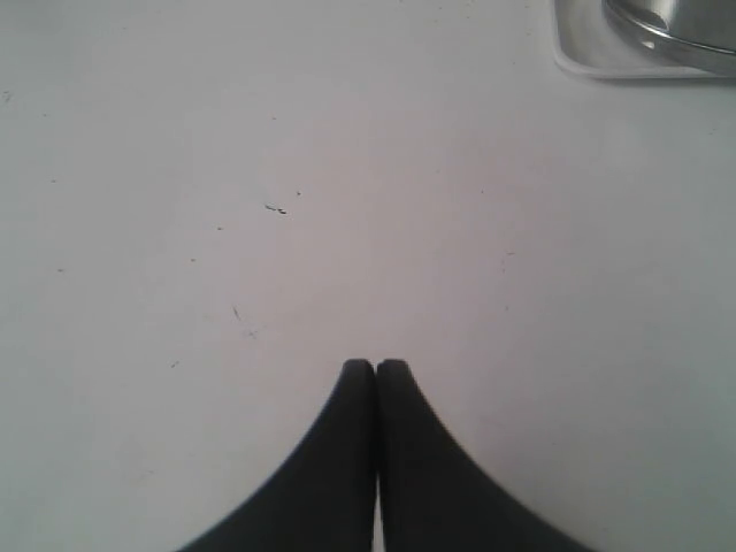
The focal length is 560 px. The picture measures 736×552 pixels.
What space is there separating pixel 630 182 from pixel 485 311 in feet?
0.388

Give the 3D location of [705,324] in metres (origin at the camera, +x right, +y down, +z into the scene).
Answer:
(0.145, 0.032, 0.244)

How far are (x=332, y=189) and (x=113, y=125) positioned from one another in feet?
0.548

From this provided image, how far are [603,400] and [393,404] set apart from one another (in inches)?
6.34

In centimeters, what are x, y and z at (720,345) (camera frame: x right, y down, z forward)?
(14.7, 3.9, 23.7)

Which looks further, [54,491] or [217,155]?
[217,155]

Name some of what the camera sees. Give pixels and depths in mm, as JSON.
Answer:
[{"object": "bare table", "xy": [230, 171], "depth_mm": 339}]

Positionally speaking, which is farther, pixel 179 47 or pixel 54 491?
pixel 179 47

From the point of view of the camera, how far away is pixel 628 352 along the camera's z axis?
9.38 inches

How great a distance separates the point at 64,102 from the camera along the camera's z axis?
1.318 feet

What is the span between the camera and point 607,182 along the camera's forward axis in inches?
12.09

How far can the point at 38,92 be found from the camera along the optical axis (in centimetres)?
41.3

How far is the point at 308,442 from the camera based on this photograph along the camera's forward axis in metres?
0.084

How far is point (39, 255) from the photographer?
30.9cm

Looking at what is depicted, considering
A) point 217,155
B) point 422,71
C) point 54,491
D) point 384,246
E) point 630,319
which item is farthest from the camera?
point 422,71

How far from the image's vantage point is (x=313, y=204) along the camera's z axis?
0.315m

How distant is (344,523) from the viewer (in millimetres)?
64

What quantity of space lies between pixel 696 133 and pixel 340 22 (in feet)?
0.850
